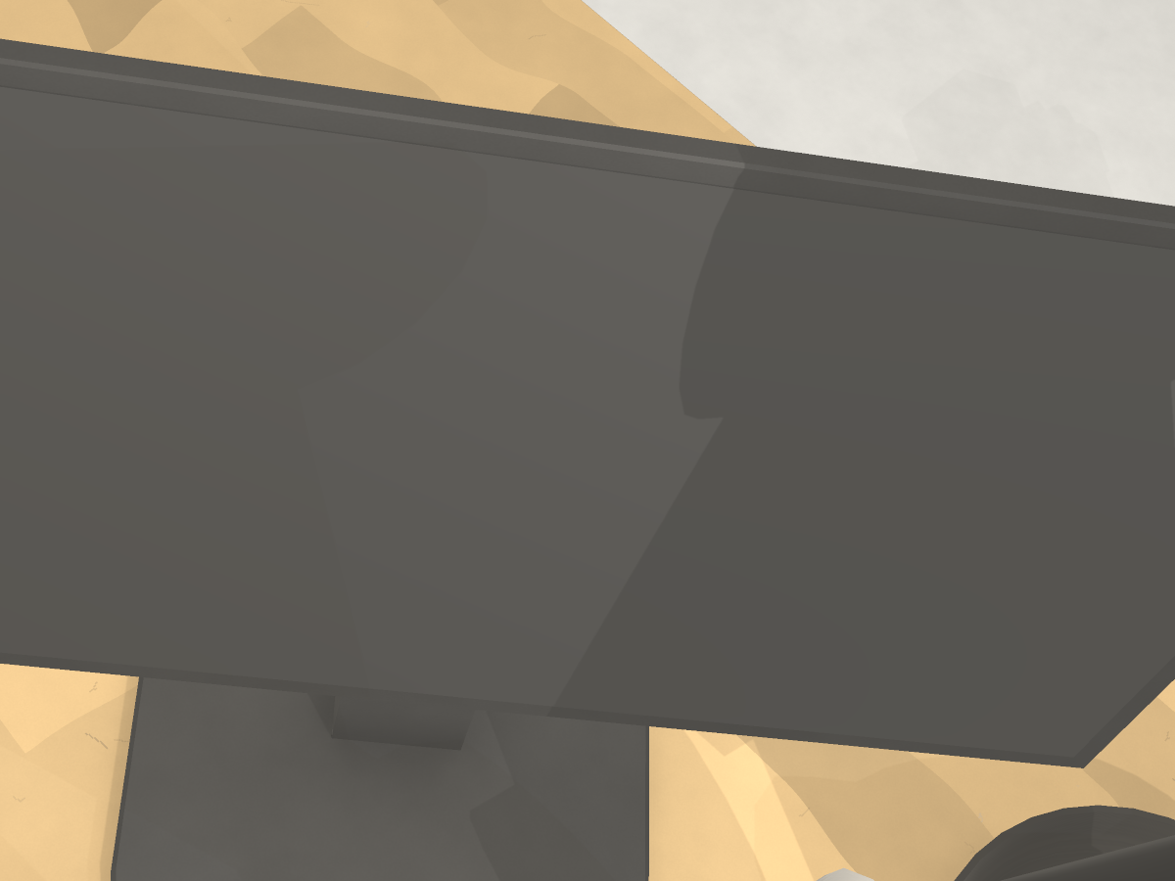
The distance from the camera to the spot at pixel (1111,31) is 234.4 centimetres.
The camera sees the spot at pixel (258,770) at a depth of 85.3 centimetres.
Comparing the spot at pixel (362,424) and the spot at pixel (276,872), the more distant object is the spot at pixel (276,872).
